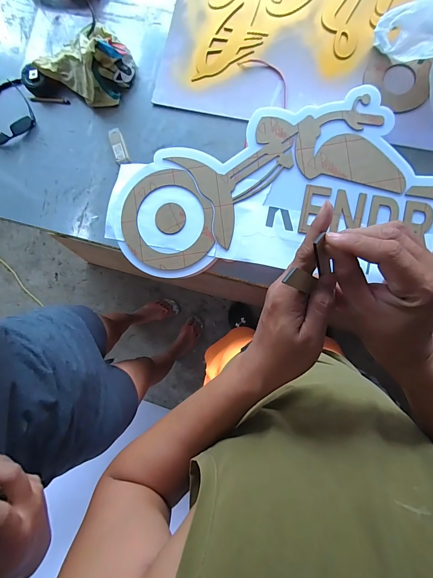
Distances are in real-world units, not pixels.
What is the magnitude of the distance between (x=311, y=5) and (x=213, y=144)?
0.420 m

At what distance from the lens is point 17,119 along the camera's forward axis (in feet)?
2.694

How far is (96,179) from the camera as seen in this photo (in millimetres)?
797

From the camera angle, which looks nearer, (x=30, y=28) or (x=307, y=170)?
(x=307, y=170)

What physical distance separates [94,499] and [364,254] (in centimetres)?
36.8

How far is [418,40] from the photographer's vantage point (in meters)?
0.678

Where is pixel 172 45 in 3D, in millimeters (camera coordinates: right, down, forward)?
(-117, -643, 794)

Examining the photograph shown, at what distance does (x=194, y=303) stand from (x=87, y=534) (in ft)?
4.215

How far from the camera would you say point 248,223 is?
69.1 centimetres

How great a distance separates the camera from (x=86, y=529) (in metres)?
0.291

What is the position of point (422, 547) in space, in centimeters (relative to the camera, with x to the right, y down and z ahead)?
(13.2, 16.5, 19.1)

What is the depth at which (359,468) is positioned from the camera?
0.837ft

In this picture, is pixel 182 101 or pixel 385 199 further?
pixel 182 101

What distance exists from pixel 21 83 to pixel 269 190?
776 mm

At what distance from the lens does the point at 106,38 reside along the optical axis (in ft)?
2.536

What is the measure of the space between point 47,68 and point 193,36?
39.1 cm

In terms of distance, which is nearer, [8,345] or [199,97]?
[8,345]

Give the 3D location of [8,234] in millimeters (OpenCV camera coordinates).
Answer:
(-1132, -297, 1630)

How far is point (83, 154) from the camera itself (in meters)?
0.803

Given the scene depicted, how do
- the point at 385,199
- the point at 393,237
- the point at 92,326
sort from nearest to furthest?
the point at 393,237 → the point at 385,199 → the point at 92,326

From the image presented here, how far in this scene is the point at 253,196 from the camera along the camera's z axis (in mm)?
692

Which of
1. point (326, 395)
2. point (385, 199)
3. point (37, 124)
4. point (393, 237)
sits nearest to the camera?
point (393, 237)

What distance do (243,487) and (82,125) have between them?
36.19 inches
